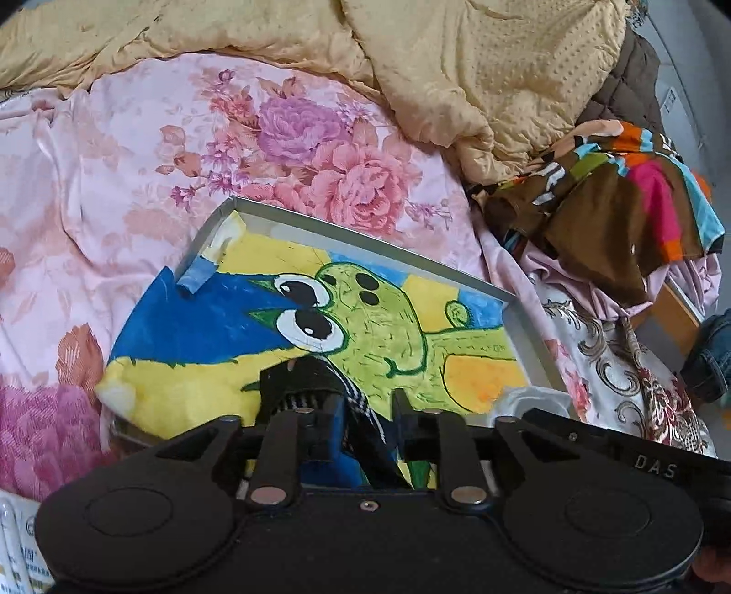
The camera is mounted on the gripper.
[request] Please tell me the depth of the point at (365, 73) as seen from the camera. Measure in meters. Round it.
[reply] 0.43 m
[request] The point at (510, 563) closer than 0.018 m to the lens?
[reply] No
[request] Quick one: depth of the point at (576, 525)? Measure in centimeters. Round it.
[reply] 4 cm
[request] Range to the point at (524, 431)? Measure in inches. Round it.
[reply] 3 in
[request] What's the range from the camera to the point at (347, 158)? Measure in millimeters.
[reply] 406 mm
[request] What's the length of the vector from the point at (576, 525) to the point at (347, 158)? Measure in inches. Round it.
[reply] 17 in
